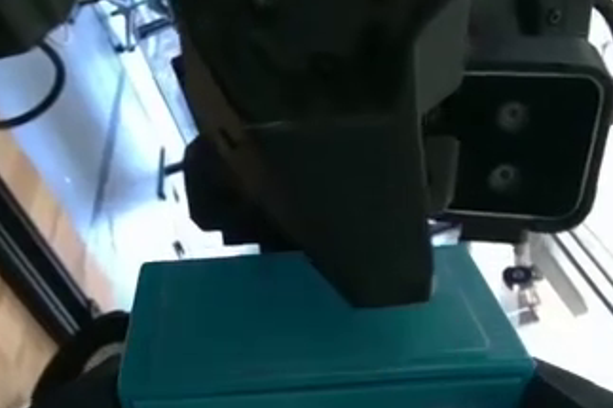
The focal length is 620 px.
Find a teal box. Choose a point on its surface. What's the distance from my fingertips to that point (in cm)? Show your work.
Where the fingertips would meet: pixel (330, 384), depth ≈ 10.9 cm
Teal box: pixel (262, 367), depth ≈ 9.4 cm
Ahead = object depth - fingertip depth = 9.4 - 10.9 = -1.5 cm
Right of the fingertips ≈ -1.2 cm
Down from the fingertips ≈ -0.5 cm
Straight-line distance = √(ahead² + right² + down²) = √((-1.5)² + (-1.2)² + (-0.5)²) = 2.0 cm
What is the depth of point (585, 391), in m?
0.084
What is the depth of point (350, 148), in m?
0.103
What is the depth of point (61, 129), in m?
2.842
